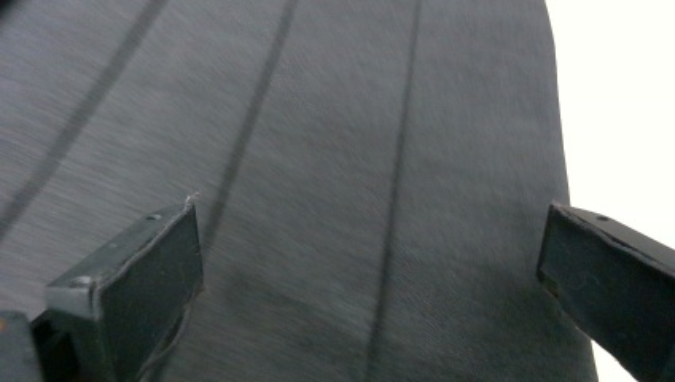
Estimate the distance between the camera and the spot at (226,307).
9.5cm.

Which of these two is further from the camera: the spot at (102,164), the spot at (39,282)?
The spot at (102,164).

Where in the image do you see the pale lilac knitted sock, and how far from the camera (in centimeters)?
I can't answer that: there isn't a pale lilac knitted sock in the photo.

